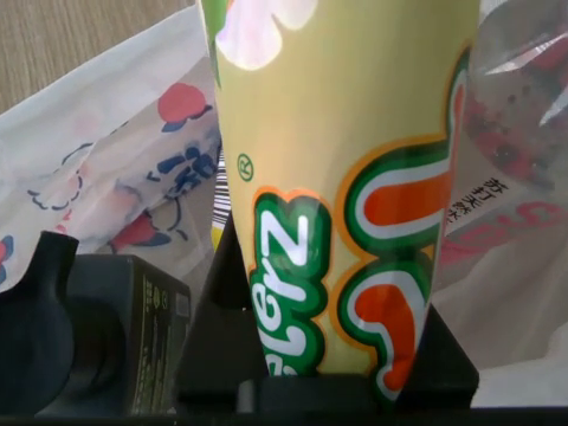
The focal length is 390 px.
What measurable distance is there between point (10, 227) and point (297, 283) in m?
0.188

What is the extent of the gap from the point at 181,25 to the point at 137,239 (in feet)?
0.408

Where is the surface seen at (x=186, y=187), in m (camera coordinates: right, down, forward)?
(-0.062, -0.016, 0.242)

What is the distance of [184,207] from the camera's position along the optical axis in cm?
23.9

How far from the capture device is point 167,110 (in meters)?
0.205

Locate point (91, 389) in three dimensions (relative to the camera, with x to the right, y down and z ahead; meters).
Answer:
(-0.060, 0.055, 0.116)

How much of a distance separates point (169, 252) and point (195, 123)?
78 millimetres

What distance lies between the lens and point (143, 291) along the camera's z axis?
0.136 m

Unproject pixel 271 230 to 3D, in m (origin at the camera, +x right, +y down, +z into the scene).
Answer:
(-0.002, 0.003, 0.065)

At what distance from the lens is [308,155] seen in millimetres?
56

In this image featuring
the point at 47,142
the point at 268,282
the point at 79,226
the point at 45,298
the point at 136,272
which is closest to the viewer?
the point at 268,282

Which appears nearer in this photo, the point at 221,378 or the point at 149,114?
the point at 221,378

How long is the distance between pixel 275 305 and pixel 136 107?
0.501 feet

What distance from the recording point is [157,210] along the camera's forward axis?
0.774ft

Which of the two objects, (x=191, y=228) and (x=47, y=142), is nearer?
(x=47, y=142)

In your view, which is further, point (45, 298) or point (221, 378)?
point (45, 298)

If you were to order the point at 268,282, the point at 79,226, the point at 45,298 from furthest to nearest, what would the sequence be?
the point at 79,226
the point at 45,298
the point at 268,282

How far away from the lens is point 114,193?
0.227 m

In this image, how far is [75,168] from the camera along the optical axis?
0.198m

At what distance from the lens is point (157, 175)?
0.762 feet

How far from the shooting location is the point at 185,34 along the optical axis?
17.8cm

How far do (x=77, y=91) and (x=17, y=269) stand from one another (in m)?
0.101

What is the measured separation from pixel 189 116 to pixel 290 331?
0.172 meters
